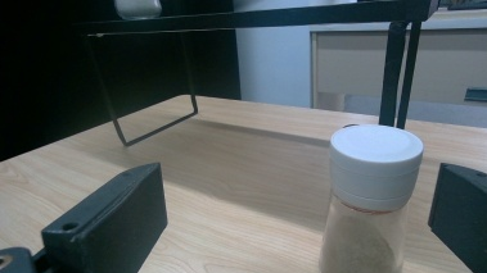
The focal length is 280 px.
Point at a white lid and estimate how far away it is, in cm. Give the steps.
Pixel: (375, 151)
Opposite edges: (330, 159), (416, 173)
Size in pixels = √((416 − 330)² + (173 − 159)²) = 87 px
Actual size ≈ 5.9 cm
Depth = focal length × actual size / size in pixels = 280 × 5.9 / 87 = 19.0 cm
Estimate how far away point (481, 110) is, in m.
1.48
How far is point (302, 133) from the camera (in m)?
0.60
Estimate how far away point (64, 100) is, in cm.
99.0
